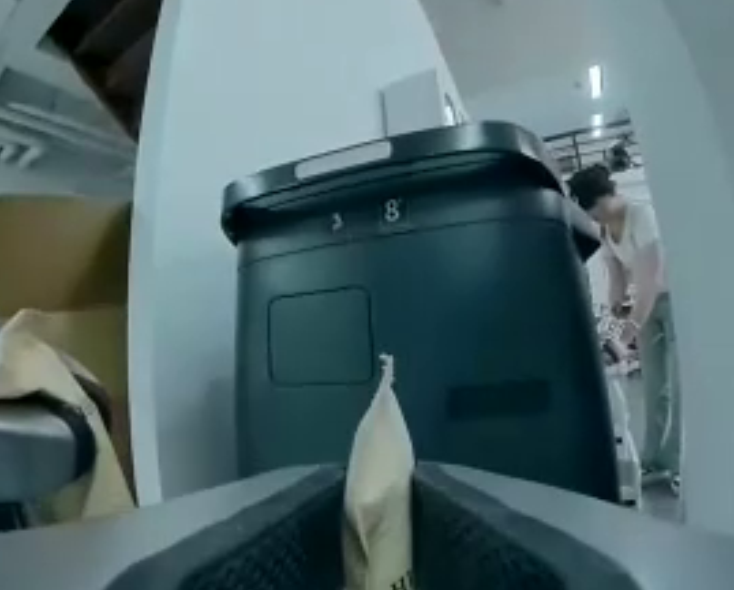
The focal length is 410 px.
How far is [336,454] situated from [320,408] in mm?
64

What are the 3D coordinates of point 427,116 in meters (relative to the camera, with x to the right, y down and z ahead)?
(0.221, -0.667, 1.439)

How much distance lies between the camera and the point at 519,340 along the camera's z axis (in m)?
0.471

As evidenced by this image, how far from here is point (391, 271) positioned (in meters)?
0.525

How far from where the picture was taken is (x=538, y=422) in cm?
45.9

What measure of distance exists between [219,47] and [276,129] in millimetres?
245

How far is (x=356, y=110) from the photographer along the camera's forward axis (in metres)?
1.307

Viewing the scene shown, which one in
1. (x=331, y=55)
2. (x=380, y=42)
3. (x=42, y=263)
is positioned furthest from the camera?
(x=380, y=42)

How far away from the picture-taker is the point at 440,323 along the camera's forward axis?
50.0 centimetres

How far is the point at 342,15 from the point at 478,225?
1.184 m

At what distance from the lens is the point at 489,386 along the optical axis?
0.477 metres

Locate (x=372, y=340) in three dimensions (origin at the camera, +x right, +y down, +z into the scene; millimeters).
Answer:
(7, 58, 528)

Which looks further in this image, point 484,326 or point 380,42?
point 380,42

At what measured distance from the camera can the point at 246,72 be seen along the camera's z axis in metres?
0.900

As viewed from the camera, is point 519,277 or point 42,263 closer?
point 519,277

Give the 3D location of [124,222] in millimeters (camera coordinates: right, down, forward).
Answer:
(-521, -148, 809)

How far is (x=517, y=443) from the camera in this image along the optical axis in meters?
0.464

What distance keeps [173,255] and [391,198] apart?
46.8cm

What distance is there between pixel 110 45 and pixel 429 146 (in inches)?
93.50

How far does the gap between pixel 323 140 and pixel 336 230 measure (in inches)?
27.74

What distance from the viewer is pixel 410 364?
50.9 cm

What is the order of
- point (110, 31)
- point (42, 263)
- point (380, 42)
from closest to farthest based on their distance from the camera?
1. point (42, 263)
2. point (380, 42)
3. point (110, 31)
